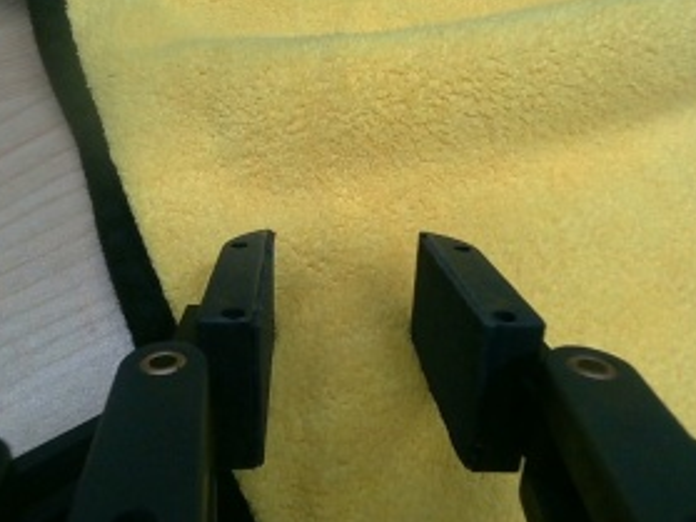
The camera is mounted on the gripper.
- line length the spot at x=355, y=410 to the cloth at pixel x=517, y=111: 85 mm.
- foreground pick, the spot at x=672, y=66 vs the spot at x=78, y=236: The spot at x=78, y=236.
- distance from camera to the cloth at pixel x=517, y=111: 135 mm.
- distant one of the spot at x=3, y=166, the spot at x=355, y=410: The spot at x=3, y=166.
